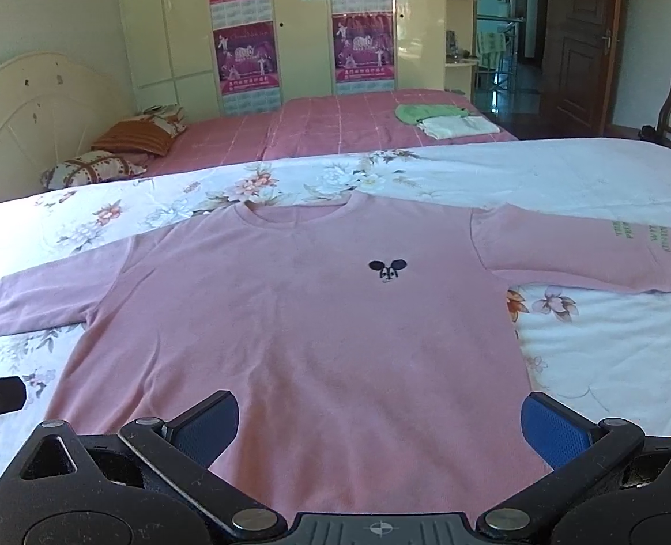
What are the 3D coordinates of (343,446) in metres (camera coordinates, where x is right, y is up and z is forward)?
(0.004, -0.139, 0.327)

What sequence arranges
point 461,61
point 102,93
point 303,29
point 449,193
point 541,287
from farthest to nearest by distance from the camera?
1. point 461,61
2. point 303,29
3. point 102,93
4. point 449,193
5. point 541,287

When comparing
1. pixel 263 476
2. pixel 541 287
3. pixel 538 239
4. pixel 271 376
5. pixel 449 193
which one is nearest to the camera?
pixel 263 476

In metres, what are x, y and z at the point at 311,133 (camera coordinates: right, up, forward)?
(-0.105, 0.555, 1.665)

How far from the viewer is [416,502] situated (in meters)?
0.279

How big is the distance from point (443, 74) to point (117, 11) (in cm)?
220.7

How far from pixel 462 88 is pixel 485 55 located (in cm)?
135.4

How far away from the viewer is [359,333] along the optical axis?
1.411 feet

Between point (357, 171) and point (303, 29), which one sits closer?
point (357, 171)

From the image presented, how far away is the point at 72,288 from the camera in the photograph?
55.2 centimetres

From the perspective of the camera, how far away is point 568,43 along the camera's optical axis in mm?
2719

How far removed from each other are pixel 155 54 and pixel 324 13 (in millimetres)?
1111

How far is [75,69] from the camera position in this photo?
169.9 centimetres

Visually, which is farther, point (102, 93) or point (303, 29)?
point (303, 29)

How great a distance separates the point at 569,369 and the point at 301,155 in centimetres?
123.8

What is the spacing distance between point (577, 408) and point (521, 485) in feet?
0.328

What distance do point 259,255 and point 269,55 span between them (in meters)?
2.370

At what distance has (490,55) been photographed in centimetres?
387.0

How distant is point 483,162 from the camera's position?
0.729m

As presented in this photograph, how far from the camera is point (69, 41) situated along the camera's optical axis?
1.645m

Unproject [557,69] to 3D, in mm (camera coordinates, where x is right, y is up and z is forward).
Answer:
(1805, 1739, 2986)

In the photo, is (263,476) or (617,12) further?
(617,12)

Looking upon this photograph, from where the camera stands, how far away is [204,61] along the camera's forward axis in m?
2.455
